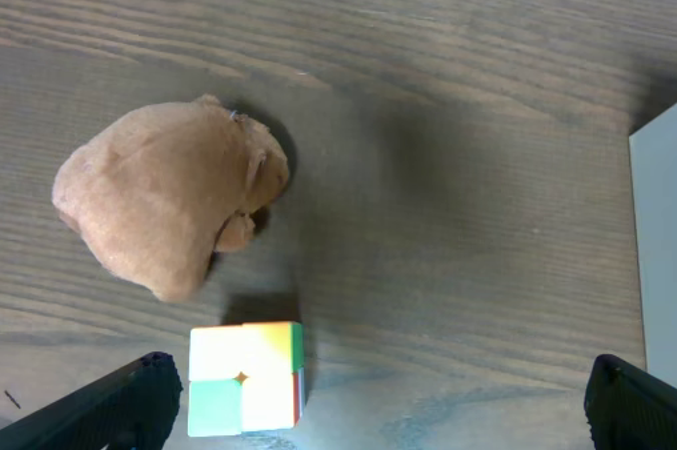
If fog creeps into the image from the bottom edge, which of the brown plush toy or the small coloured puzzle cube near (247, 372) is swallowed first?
the small coloured puzzle cube
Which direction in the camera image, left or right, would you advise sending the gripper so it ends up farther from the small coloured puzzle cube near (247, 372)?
right
